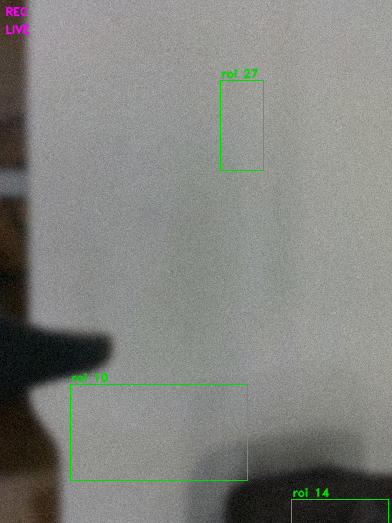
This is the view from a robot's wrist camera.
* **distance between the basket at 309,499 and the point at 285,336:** 15 cm
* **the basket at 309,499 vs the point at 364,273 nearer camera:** the basket at 309,499
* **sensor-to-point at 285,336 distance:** 50 cm
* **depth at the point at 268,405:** 50 cm
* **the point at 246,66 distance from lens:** 48 cm
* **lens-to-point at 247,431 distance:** 49 cm
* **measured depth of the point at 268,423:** 50 cm
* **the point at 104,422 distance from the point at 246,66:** 35 cm
